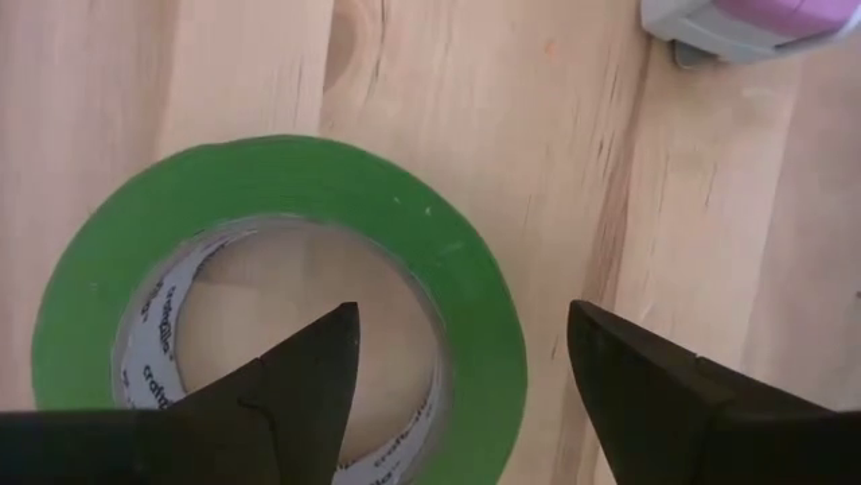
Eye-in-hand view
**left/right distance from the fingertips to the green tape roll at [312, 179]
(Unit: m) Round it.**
Estimate: 0.04 m to the left.

